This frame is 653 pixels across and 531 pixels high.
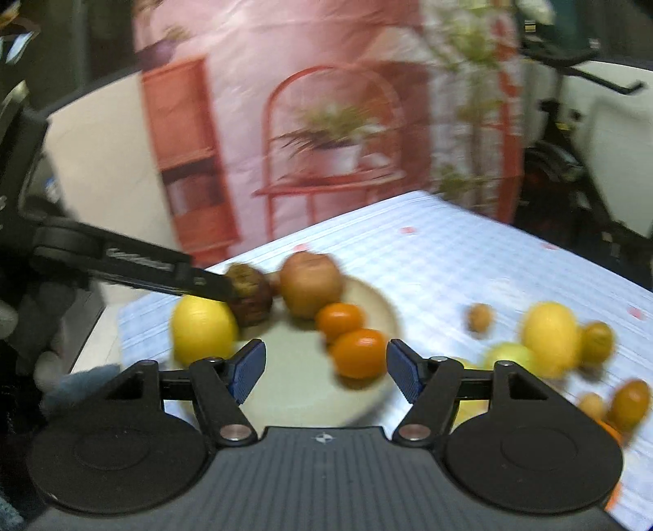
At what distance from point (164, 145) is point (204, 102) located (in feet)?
0.55

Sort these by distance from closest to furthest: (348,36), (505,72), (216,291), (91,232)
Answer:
(91,232) → (216,291) → (348,36) → (505,72)

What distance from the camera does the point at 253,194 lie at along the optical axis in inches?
33.46

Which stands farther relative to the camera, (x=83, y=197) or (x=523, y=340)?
(x=83, y=197)

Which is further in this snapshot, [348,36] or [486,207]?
[486,207]

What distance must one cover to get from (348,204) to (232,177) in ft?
1.18

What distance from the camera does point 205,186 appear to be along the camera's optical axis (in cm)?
80.2

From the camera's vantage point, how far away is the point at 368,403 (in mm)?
186

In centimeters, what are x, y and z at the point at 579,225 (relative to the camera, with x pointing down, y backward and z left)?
(-15.9, -81.0, -92.8)

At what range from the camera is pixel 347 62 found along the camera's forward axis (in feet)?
2.31

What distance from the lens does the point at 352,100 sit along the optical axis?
767mm

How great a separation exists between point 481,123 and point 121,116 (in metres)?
1.32

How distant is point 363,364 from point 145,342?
0.759 feet

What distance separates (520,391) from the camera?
0.230 ft

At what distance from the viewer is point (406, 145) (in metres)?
0.86

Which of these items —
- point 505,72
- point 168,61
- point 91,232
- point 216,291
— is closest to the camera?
point 91,232

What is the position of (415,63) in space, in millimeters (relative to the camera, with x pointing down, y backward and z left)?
(-614, -729, -271)

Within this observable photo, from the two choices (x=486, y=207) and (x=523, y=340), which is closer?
(x=523, y=340)

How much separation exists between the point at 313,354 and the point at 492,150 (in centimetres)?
100.9

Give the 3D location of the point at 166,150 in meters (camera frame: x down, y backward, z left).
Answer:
(-0.334, -0.727, 0.446)

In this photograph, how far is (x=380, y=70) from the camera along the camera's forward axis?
28.74 inches

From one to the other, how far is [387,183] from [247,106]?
0.48m

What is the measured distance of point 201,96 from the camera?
67.8 cm
